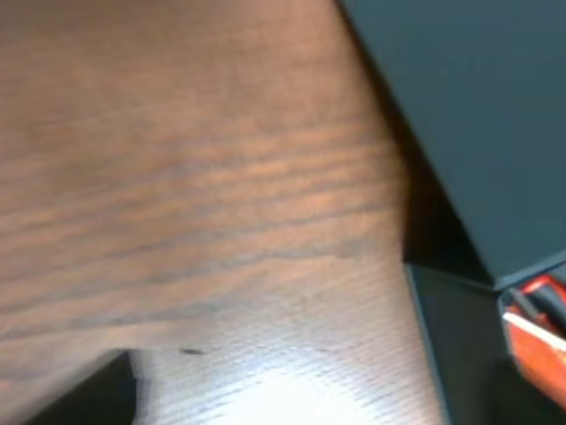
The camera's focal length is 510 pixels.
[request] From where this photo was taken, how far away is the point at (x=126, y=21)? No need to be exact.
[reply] 23 centimeters
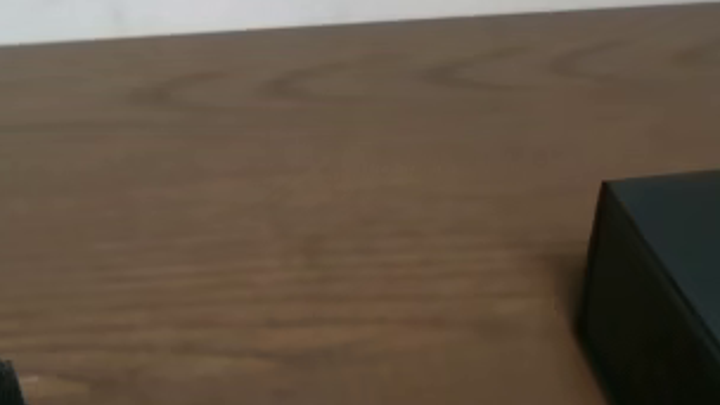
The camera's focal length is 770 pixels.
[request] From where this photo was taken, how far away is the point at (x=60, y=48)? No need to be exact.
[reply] 58 centimeters
